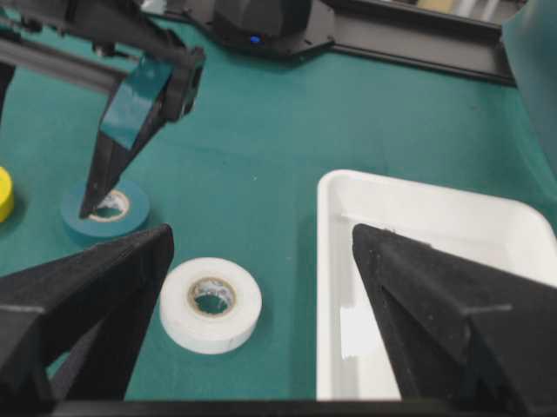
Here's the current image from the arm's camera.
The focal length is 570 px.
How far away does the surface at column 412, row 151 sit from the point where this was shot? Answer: 62.9 cm
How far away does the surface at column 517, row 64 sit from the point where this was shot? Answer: 78.1 cm
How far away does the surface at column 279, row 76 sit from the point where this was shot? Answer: 68.3 cm
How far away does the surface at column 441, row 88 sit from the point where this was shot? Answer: 74.3 cm
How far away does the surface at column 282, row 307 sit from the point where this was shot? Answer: 44.4 cm
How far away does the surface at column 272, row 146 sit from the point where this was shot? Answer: 58.6 cm
